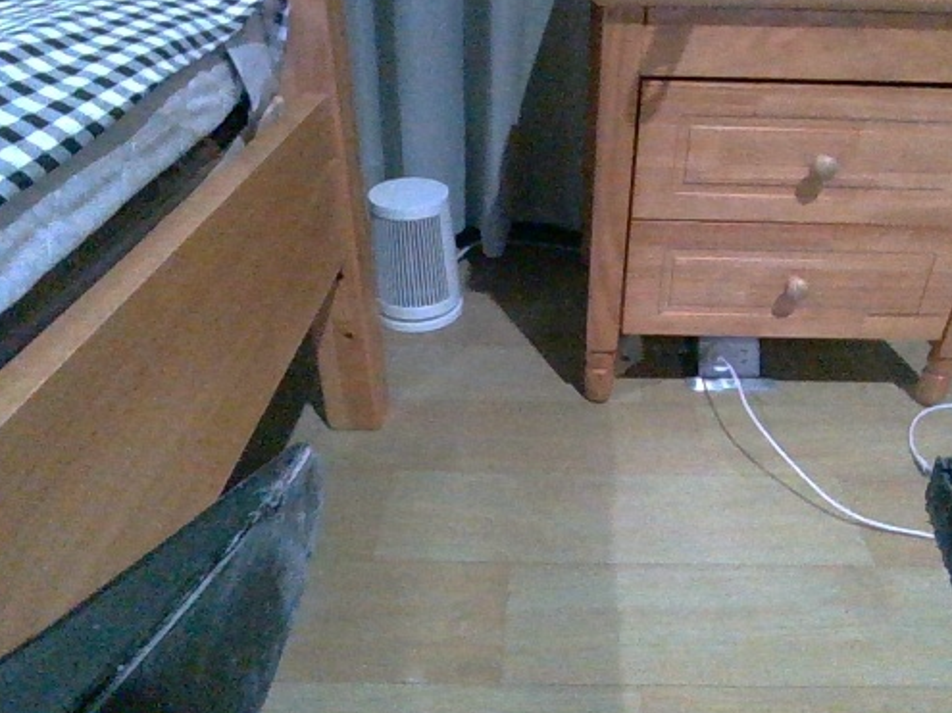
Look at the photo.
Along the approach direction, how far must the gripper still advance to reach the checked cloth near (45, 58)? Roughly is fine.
35 cm in the pointing direction.
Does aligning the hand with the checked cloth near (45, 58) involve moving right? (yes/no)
no
